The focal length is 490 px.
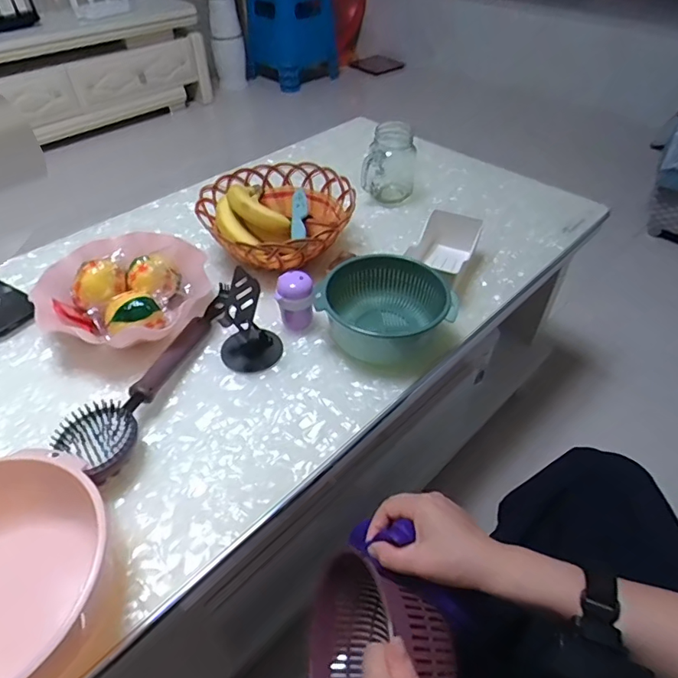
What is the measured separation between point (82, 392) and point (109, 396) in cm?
3.2

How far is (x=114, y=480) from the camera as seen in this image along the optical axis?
52.8 centimetres

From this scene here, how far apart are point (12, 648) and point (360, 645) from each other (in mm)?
338

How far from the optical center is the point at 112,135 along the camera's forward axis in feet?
7.41

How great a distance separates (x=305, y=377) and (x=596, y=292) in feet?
3.16

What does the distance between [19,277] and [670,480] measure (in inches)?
67.88

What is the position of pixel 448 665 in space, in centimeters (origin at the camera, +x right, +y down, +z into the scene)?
(8.9, 26.7, 40.2)

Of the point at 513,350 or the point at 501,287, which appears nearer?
the point at 501,287

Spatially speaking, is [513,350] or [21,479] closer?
[21,479]

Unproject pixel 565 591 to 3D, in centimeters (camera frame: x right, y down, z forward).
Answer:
(18.5, 20.5, 40.0)

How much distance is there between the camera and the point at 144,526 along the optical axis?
49.9 cm

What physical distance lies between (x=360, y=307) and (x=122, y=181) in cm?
208.3

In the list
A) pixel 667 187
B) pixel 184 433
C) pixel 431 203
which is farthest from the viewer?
pixel 667 187

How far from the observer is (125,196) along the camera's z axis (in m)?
2.37

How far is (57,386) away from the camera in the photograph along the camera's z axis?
2.028 feet

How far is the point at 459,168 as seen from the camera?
3.389 ft

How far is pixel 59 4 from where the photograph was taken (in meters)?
2.01

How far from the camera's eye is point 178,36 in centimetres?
224.3

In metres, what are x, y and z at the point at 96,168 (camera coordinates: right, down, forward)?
(-1.094, -0.769, 2.219)

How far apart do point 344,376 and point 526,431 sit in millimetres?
1087

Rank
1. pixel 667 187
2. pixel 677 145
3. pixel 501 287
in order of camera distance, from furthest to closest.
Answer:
pixel 667 187, pixel 677 145, pixel 501 287

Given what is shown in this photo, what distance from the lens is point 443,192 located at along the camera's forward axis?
0.95 m

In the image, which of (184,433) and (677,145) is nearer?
(184,433)
